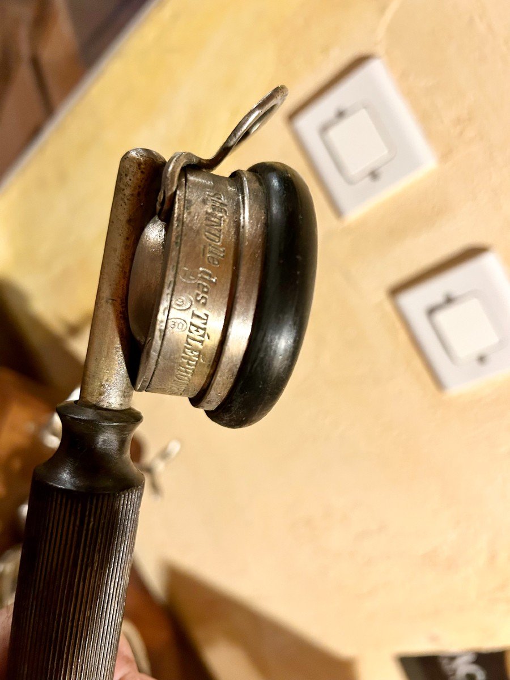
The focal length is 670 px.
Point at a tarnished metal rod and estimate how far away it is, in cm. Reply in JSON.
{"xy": [114, 283], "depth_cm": 17.3}
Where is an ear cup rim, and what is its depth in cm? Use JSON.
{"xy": [275, 299], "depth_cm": 15.0}
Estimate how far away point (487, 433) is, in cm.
25.6
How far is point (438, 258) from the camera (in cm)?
24.6
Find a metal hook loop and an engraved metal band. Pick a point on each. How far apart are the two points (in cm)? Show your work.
Metal hook loop: at (223, 150), depth ≈ 16.2 cm
Engraved metal band: at (242, 290), depth ≈ 15.3 cm
Gap in the image plane ≈ 3.5 cm
Depth gap = 16.2 − 15.3 = 0.9 cm
Straight-line distance = √(gap in the image plane² + depth gap²) = √(3.5² + 0.9²) = 3.6 cm
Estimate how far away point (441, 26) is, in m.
0.23
